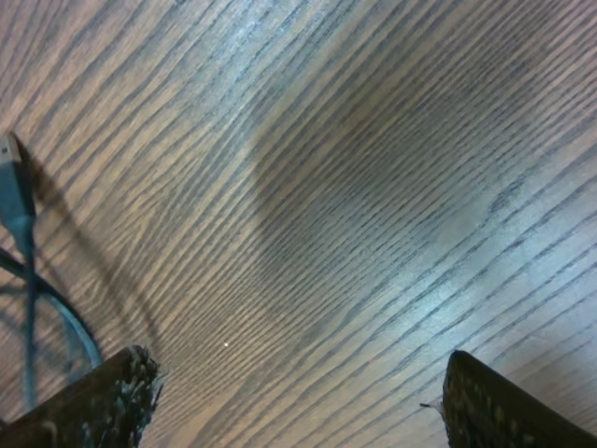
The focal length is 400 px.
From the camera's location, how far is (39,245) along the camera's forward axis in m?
0.195

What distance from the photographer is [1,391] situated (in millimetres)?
244

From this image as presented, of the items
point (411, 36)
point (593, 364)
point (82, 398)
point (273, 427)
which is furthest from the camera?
point (273, 427)

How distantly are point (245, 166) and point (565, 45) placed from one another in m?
0.122

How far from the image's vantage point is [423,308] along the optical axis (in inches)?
7.19

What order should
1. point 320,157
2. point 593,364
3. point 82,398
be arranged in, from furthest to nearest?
1. point 593,364
2. point 320,157
3. point 82,398

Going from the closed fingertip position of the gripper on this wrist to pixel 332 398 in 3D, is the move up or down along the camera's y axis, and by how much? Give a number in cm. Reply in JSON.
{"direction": "down", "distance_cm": 5.8}

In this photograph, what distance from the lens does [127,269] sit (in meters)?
0.195

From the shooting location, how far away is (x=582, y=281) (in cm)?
16.7

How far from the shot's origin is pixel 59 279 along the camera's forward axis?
0.203 metres

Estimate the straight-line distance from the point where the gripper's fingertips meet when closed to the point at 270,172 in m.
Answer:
0.090

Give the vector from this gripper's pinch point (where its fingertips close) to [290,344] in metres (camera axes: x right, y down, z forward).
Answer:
(-0.005, 0.025, 0.106)

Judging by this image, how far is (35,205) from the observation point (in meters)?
0.187

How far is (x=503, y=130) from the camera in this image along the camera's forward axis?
0.147m

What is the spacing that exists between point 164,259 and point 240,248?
0.124 feet

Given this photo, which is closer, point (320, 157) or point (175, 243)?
point (320, 157)

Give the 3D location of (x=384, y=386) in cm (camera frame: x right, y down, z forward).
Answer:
(4.4, 8.3, 20.5)

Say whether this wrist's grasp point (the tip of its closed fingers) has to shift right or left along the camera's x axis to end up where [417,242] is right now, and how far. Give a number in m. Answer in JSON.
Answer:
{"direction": "right", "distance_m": 0.049}

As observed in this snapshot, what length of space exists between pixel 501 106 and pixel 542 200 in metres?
0.042

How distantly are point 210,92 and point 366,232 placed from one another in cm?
8.4

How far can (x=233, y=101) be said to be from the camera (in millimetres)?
155

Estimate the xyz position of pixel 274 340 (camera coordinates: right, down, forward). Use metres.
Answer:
(-0.012, 0.058, 0.201)

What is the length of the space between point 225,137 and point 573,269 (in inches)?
6.06

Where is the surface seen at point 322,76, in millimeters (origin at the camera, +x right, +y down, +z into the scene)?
(9, -54, 147)

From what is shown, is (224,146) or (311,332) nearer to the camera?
(224,146)

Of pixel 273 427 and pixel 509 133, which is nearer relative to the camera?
pixel 509 133

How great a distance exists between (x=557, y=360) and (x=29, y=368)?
28.0cm
